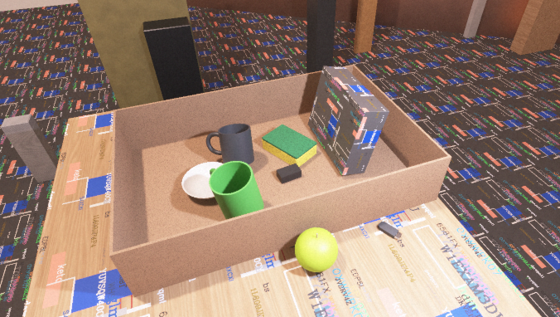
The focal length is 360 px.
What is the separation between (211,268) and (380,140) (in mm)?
507

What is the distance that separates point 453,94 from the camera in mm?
2627

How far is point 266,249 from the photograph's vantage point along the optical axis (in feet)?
2.140

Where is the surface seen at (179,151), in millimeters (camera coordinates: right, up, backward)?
(-244, 18, -890)

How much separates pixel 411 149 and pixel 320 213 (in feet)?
0.930

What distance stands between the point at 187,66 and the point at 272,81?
1.259 meters

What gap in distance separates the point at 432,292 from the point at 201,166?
52.5cm

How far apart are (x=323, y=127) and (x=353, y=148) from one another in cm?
13.0

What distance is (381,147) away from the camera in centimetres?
87.0

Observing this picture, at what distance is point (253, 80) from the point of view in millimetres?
2884

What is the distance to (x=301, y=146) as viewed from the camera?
83.1cm

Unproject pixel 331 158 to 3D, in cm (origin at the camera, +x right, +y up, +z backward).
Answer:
(11.9, -0.1, -82.2)

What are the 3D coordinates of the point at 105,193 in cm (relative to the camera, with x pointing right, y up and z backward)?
(-37.4, -7.5, -79.8)

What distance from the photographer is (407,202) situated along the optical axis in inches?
27.90

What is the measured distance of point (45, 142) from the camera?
2013 mm

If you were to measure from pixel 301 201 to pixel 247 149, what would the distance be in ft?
0.764

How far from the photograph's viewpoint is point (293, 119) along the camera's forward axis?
3.182 feet

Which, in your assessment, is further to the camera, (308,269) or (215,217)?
(215,217)

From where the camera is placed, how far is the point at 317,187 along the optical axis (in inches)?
30.70
